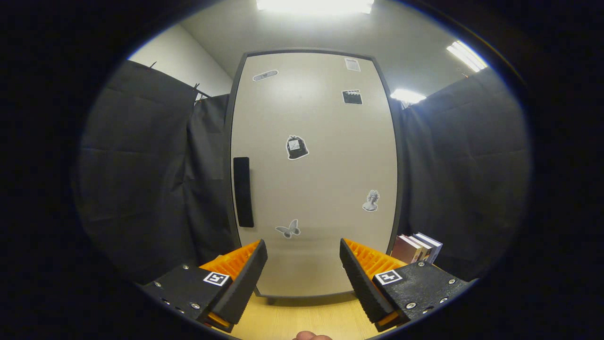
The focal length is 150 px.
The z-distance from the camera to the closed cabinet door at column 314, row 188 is 0.303 meters.
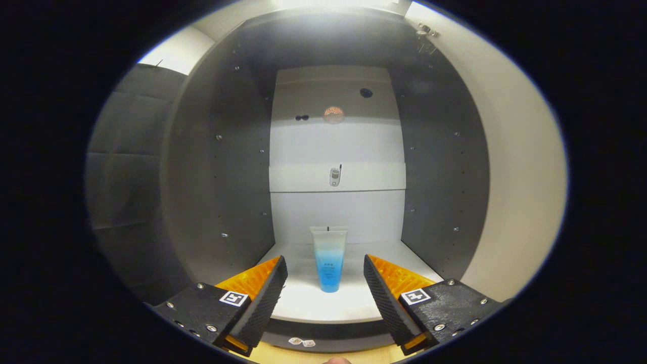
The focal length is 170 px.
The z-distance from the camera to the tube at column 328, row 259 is 0.209 meters.
